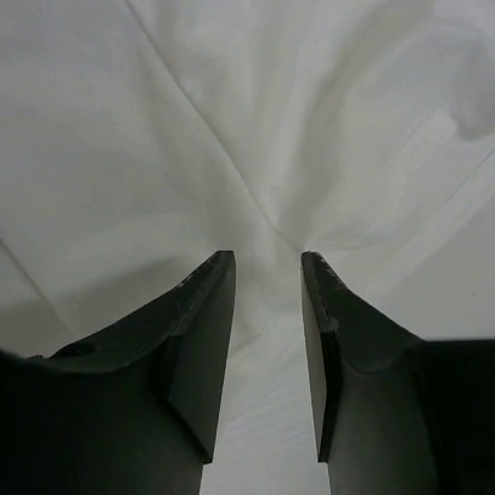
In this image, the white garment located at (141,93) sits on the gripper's left.
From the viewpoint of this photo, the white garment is 15.3 centimetres away.
